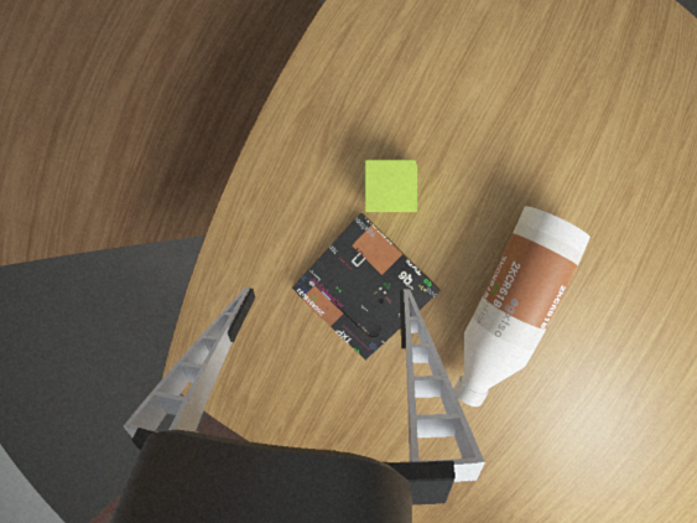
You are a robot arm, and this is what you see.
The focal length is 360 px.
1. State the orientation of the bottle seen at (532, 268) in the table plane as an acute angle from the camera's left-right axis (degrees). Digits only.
67
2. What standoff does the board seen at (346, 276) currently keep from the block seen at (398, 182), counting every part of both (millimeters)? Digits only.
8
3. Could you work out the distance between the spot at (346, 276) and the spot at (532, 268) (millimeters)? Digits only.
162
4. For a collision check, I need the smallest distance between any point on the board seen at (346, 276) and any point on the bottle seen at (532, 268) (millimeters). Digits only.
37
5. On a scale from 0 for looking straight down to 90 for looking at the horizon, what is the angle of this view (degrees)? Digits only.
15
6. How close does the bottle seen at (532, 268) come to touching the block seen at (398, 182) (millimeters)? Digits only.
81
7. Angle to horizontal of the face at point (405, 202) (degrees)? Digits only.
0
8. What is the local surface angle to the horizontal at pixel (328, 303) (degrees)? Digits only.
1
